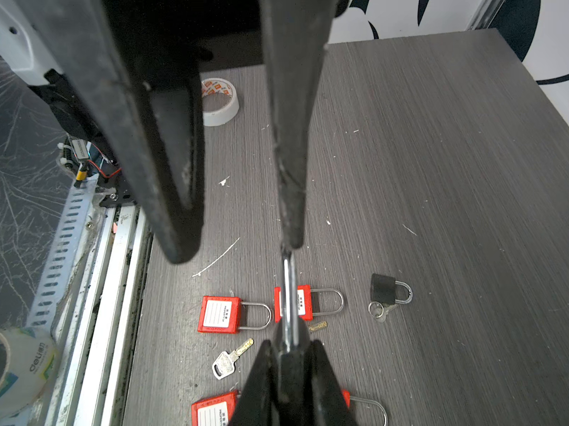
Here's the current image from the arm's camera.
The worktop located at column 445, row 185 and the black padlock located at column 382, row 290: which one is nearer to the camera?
The black padlock, by the look of it.

